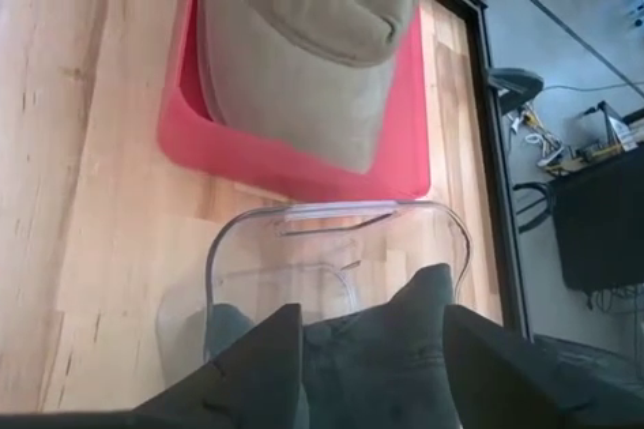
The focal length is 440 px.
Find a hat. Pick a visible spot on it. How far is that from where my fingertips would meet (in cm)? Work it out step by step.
Where the fingertips would meet: pixel (379, 323), depth ≈ 10.9 cm
Hat: pixel (294, 53), depth ≈ 26.1 cm
Forward = object depth − fingertip depth = 26.1 − 10.9 = 15.2 cm
Right of the fingertips ≈ -3.5 cm
Down from the fingertips ≈ -13.4 cm
Total distance = √(forward² + right² + down²) = √(15.2² + (-3.5)² + (-13.4)²) = 20.6 cm
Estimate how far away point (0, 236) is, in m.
0.217
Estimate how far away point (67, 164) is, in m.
0.243
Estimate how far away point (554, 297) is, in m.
1.995
